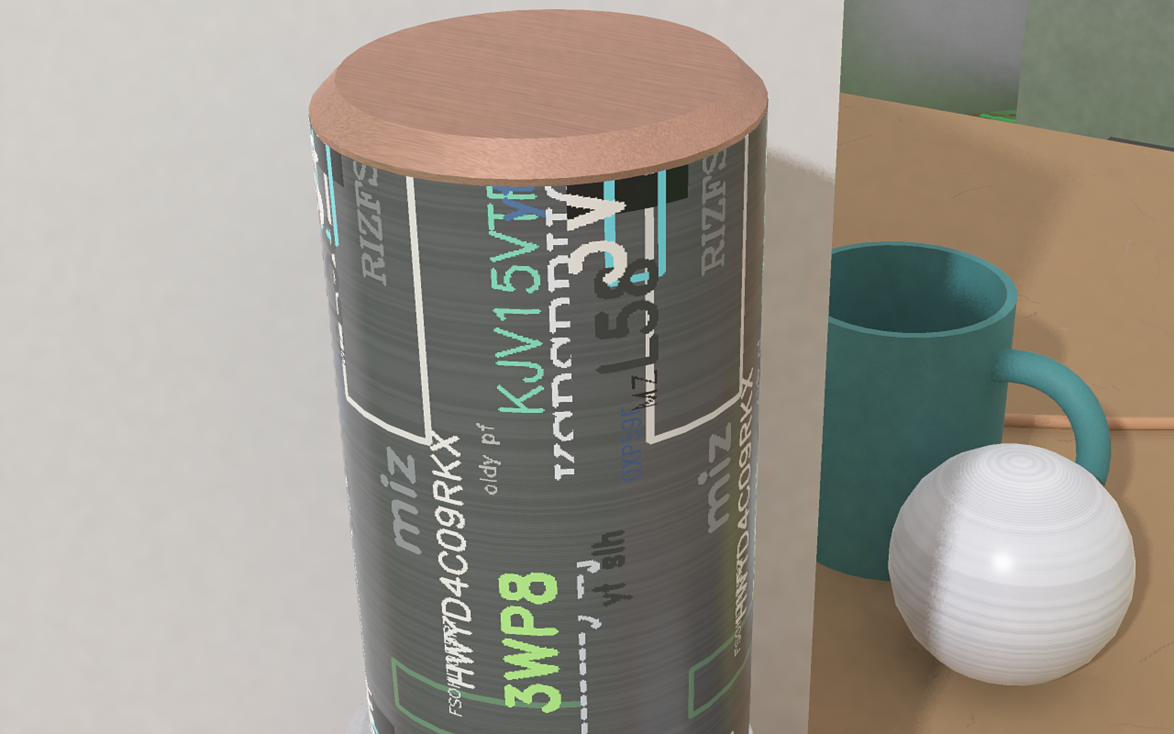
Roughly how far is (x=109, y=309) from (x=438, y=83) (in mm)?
95

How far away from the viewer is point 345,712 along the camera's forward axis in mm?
373

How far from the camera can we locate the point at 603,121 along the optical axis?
22.8 centimetres

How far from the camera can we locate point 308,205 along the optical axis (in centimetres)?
31.9

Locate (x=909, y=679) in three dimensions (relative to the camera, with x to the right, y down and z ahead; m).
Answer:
(0.091, 0.089, 0.491)

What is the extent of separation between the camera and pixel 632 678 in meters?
0.261

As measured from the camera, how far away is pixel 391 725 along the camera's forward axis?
280 millimetres

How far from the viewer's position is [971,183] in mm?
816

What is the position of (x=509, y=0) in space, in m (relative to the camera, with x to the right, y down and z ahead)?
(-0.014, -0.068, 0.323)

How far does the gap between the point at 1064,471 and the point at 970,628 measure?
0.164 feet

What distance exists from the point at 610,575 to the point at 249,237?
0.348 feet

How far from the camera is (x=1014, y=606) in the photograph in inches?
17.73

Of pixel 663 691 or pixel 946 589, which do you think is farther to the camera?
pixel 946 589

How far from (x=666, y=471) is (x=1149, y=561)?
1.110 ft

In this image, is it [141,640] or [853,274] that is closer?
[141,640]

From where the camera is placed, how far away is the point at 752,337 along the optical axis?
0.255 metres

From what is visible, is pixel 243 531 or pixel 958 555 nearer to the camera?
pixel 243 531

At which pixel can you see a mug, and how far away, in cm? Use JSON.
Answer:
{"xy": [921, 387], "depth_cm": 50.1}
